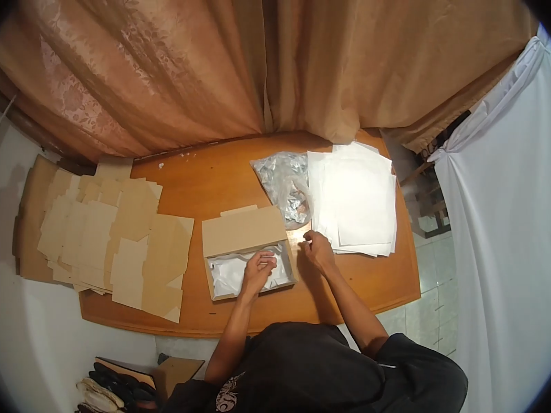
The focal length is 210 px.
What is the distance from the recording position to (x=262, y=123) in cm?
76.8

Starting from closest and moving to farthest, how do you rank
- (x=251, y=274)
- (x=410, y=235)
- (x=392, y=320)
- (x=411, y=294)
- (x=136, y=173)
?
(x=251, y=274), (x=411, y=294), (x=410, y=235), (x=136, y=173), (x=392, y=320)

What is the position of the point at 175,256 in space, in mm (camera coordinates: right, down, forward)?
(-365, 182, 703)

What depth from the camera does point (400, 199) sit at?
0.752 metres

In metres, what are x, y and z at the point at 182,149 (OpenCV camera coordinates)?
(-0.406, -0.250, 0.841)

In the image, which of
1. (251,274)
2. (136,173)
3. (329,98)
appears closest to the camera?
(251,274)

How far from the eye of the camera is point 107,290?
59.9cm

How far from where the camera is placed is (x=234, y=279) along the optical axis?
2.228 feet

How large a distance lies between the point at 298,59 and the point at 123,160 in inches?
33.31

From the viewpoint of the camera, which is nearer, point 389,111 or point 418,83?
point 418,83

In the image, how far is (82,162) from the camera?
28.42 inches

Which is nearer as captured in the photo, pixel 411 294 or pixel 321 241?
pixel 321 241

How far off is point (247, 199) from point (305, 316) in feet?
1.504

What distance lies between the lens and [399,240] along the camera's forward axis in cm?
70.2

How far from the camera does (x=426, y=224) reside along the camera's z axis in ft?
4.574

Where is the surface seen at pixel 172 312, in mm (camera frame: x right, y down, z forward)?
(-373, 385, 636)

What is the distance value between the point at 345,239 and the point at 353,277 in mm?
139

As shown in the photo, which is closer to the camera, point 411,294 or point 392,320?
point 411,294

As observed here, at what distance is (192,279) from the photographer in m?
0.683

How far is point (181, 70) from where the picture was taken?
41.2 centimetres

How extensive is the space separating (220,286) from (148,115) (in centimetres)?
60.7

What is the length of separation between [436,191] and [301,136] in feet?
4.051

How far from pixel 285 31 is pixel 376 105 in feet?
1.590
